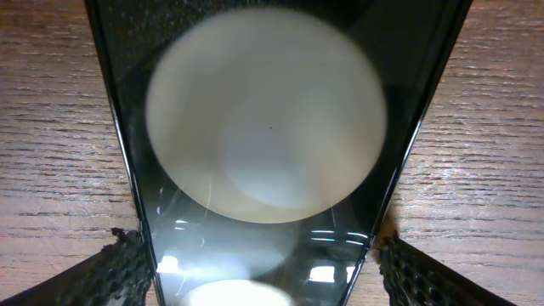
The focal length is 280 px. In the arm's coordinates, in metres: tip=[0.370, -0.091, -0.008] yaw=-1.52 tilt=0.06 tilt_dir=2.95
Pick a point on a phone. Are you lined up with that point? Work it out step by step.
Phone: at (219, 255)
Spot straight below the gripper: (269, 251)
Offset right in the image ≈ -0.017 m
Offset up in the image ≈ 0.002 m
Image right, in the arm's axes = (cos(yaw), sin(yaw)) = (cos(-1.52), sin(-1.52)) = (0.051, -0.999)
Image up, in the arm's axes = (-sin(yaw), cos(yaw)) = (0.999, 0.051)
Move = offset right × image right + offset up × image up = -0.017 × (0.051, -0.999) + 0.002 × (0.999, 0.051) = (0.001, 0.017) m
Goal = tip + move = (0.370, -0.091) + (0.001, 0.017) = (0.371, -0.074) m
Length of the move = √(0.001² + 0.017²) = 0.017 m
Lined up (within 0.02 m)? 0.017 < 0.02, so yes
